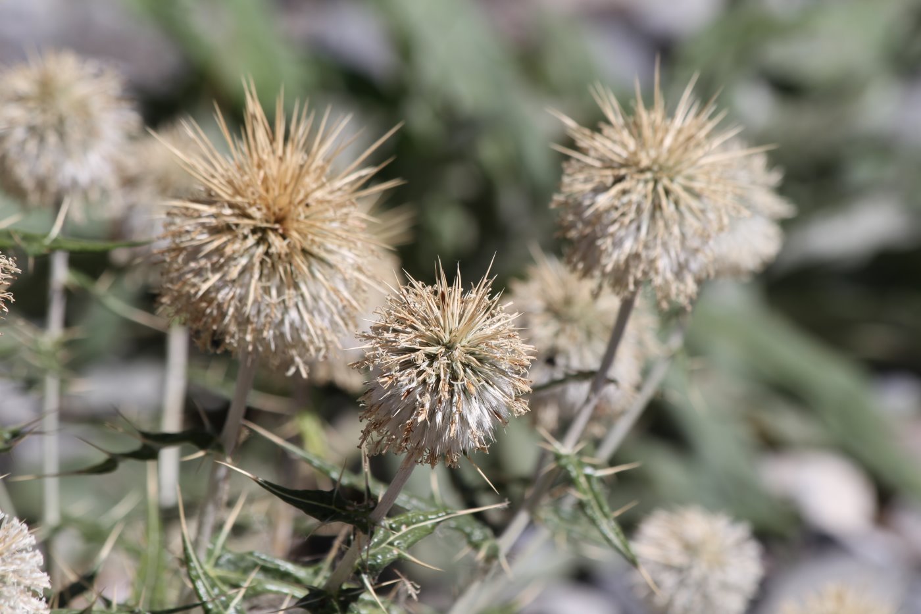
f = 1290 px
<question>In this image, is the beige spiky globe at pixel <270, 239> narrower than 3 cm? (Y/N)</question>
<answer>N.</answer>
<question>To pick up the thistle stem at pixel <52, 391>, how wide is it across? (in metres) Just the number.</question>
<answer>0.003</answer>
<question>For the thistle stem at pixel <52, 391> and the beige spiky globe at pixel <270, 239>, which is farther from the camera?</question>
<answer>thistle stem</answer>
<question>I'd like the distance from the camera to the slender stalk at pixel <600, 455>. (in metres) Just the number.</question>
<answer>0.289</answer>
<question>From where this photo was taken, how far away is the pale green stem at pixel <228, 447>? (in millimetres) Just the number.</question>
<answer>249</answer>
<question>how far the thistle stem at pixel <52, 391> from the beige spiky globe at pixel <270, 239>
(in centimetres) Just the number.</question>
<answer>9.7</answer>
